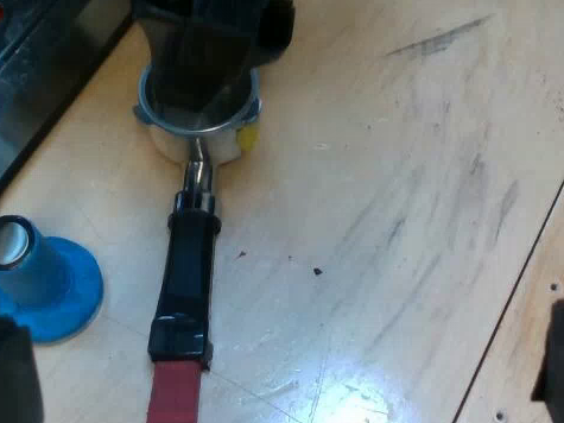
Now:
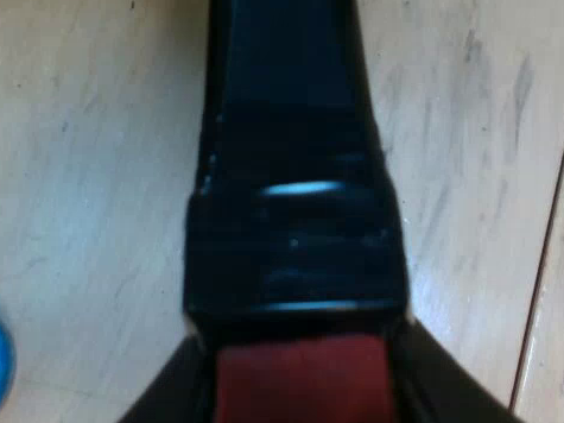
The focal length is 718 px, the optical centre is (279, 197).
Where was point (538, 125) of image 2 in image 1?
[514, 229]
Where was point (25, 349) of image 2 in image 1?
[111, 295]
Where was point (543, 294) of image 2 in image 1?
[493, 348]
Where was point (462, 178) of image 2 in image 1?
[451, 253]
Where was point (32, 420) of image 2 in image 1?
[103, 344]
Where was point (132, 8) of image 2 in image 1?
hidden
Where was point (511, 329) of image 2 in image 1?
[464, 367]
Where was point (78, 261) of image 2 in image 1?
[163, 244]
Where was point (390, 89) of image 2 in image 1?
[412, 180]
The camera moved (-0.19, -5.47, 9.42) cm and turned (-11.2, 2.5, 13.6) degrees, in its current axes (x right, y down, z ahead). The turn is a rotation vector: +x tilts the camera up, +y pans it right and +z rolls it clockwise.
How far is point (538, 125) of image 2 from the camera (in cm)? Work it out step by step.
In image 1: (514, 229)
Lens distortion: small
Corrected for the turn = (514, 229) rotated by (11.2, -2.5, -13.6) degrees = (468, 36)
Shift in y = 36 - 125 = -89 px
Pixels from centre = 36 - 197 = -161 px
Depth = (focal length * move down - pixels from centre * move ahead) / shift = (718 * (-5.47) - (-161) * 9.42) / (-89) = (-3927.46 - (-1516.62)) / (-89) = -2410.84 / (-89) = 27.1 cm
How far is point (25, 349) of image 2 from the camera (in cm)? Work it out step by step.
In image 1: (111, 295)
Lens distortion: small
Corrected for the turn = (111, 295) rotated by (11.2, -2.5, -13.6) degrees = (91, 196)
Shift in y = 196 - 349 = -153 px
Pixels from centre = 196 - 197 = -1 px
Depth = (focal length * move down - pixels from centre * move ahead) / shift = (718 * (-5.47) - (-1) * 9.42) / (-153) = (-3927.46 - (-9.42)) / (-153) = -3918.04 / (-153) = 25.6 cm
